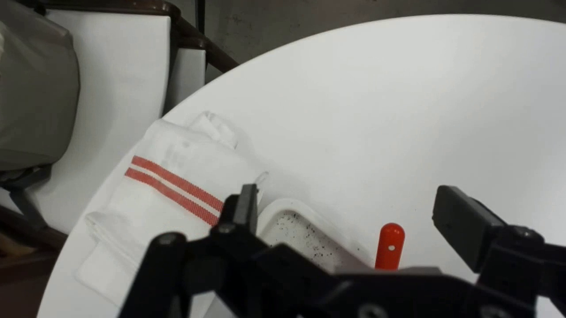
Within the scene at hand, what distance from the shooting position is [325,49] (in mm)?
358

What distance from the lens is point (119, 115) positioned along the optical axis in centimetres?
60.7

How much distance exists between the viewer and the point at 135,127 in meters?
0.603

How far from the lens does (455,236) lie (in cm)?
14.2

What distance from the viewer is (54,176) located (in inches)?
24.76

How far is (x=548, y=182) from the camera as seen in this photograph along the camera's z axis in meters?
0.307

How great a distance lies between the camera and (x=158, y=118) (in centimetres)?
59.4

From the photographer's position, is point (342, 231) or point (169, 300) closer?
point (169, 300)

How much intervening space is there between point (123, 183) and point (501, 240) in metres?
0.334

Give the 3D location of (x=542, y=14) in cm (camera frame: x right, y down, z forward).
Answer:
(82.3, -45.8, 102.7)

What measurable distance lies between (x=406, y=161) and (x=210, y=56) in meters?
0.594

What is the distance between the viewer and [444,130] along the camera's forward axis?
1.078 feet

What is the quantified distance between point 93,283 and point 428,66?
405 mm

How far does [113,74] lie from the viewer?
23.82 inches

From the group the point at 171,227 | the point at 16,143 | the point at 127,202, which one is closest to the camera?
the point at 171,227

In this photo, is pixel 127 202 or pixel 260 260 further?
pixel 127 202

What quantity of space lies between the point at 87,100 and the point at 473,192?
653 mm

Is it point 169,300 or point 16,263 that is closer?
point 169,300

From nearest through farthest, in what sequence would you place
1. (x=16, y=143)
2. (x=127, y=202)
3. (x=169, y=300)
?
(x=169, y=300) → (x=127, y=202) → (x=16, y=143)

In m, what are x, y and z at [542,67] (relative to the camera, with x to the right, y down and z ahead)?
(0.255, -0.089, 0.318)

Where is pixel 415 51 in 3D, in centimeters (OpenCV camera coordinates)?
(14.0, -11.3, 34.1)

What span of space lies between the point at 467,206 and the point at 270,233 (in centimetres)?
23.1

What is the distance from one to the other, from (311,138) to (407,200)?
11.6 centimetres
